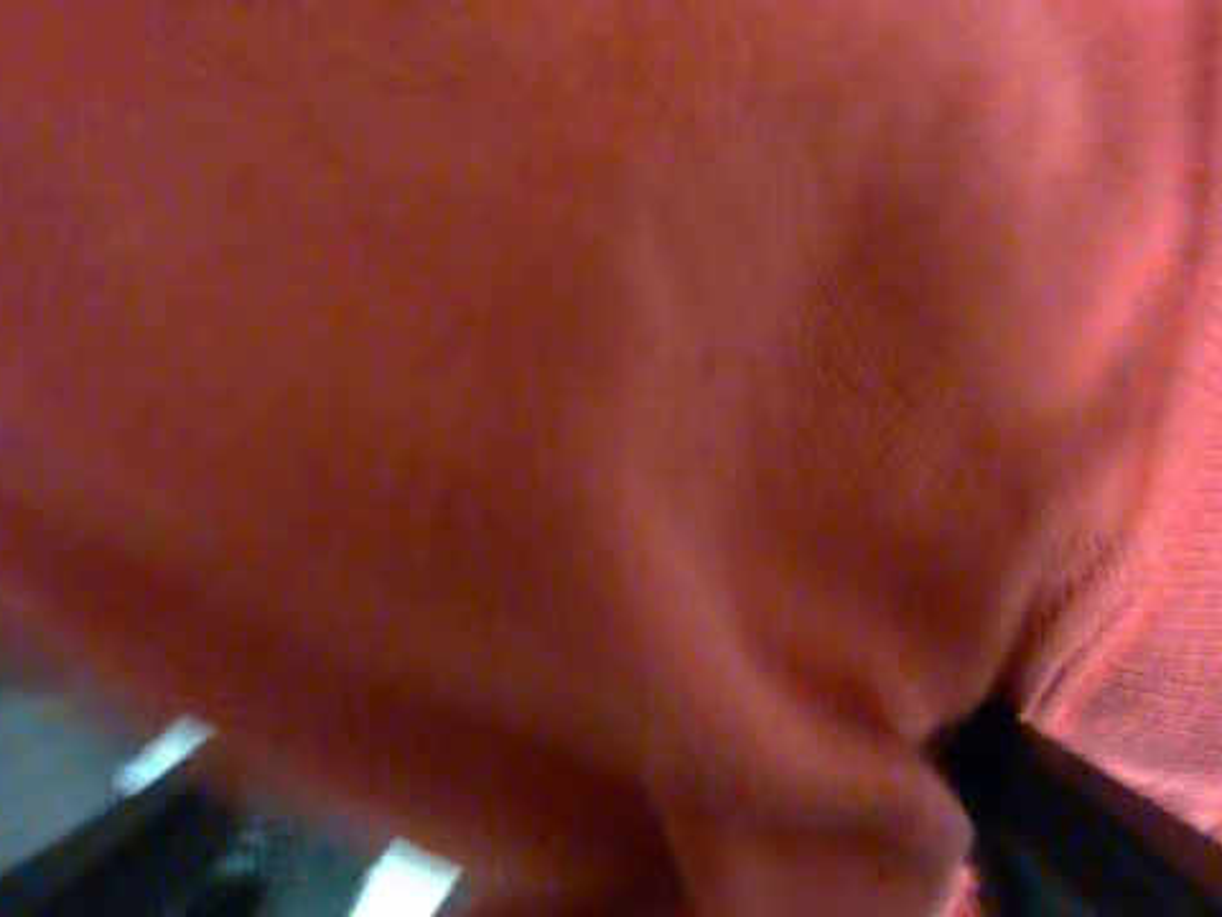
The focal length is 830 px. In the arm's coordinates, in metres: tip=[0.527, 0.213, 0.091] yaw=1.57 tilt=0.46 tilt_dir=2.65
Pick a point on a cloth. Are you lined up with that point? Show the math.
Cloth: at (579, 396)
Going straight down, the gripper lands at: (628, 752)
Offset right in the image ≈ -0.006 m
Offset up in the image ≈ 0.041 m
Image right, in the arm's axes = (cos(yaw), sin(yaw)) = (cos(1.57), sin(1.57)) = (0.001, 1.000)
Image up, in the arm's axes = (-sin(yaw), cos(yaw)) = (-1.000, 0.001)
Move = offset right × image right + offset up × image up = -0.006 × (0.001, 1.000) + 0.041 × (-1.000, 0.001) = (-0.041, -0.006) m
New position = tip + move = (0.527, 0.213) + (-0.041, -0.006) = (0.486, 0.207) m
Distance to move = √((-0.041)² + (-0.006)²) = 0.041 m
Lined up (within 0.02 m)? 0.041 ≥ 0.02, so no
